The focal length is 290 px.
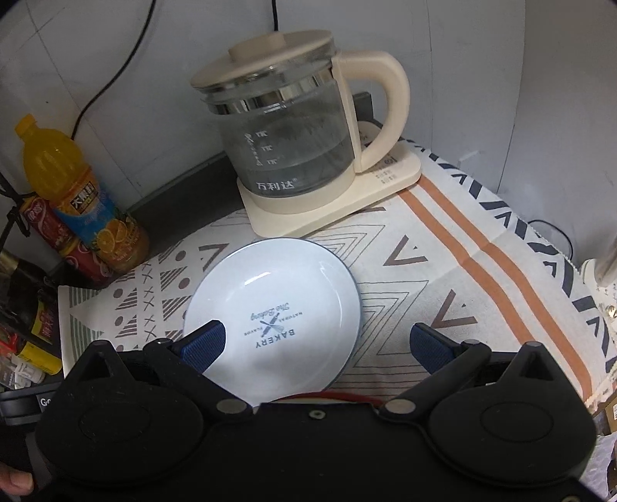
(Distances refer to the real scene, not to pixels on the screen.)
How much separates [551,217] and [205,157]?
3.349 ft

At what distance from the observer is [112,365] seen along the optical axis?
0.215 ft

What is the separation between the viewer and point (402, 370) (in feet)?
0.74

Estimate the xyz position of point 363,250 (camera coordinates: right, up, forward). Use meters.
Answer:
(0.050, 0.005, 0.307)

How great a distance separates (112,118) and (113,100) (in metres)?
0.03

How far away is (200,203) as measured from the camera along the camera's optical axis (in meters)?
0.41

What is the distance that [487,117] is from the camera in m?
0.63

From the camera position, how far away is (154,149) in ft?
1.19

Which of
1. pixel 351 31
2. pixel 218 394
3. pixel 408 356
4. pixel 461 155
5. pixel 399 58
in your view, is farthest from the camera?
pixel 461 155

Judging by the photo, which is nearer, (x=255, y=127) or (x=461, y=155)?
(x=255, y=127)

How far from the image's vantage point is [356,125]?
290mm

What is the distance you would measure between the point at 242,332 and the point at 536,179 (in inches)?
38.45

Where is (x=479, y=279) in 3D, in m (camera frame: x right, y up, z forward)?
(0.161, -0.024, 0.254)

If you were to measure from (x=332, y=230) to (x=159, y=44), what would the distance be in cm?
34.4

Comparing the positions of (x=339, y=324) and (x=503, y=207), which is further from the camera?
(x=503, y=207)

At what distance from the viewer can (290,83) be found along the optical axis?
0.706 ft

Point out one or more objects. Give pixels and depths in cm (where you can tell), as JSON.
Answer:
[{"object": "glass kettle", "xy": [285, 135]}, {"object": "white plate", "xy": [276, 316], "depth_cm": 28.2}]

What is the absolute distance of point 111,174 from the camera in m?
0.35
